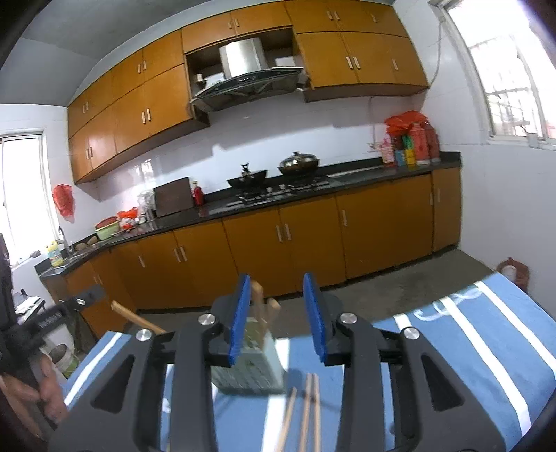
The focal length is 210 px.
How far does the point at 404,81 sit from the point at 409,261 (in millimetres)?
1564

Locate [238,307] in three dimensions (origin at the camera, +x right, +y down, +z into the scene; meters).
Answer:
(-0.016, 0.034, 0.086)

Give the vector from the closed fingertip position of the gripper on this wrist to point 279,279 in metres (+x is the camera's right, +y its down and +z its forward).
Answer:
(0.018, 0.345, 1.390)

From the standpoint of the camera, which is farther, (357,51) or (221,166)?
(221,166)

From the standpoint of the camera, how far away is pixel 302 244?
1439mm

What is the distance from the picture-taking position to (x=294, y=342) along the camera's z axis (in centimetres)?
40.7

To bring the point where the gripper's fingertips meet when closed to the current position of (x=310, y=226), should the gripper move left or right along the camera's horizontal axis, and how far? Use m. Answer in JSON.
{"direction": "right", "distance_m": 0.219}

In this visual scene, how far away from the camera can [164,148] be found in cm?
180.7

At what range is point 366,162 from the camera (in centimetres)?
180.7

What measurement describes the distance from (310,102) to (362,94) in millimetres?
502

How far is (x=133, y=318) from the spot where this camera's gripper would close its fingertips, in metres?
0.220

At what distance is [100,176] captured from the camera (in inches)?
71.78

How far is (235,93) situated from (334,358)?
175.0 cm

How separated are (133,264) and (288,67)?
196.0 centimetres

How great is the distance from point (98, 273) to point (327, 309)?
6.370 ft

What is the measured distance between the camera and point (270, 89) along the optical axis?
1.512 meters

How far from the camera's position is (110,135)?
54.64 inches

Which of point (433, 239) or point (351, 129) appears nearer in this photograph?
point (433, 239)

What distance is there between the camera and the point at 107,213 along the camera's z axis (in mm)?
1991

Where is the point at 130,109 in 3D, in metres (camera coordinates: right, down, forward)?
(-1.277, -1.029, 1.328)

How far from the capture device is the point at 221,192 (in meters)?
1.899

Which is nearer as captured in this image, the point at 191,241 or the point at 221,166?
the point at 191,241

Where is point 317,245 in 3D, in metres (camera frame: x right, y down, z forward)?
(0.275, 0.127, 1.441)

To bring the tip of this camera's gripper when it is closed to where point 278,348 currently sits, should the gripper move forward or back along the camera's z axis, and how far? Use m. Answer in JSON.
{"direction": "forward", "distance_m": 0.272}

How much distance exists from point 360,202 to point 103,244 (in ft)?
7.031
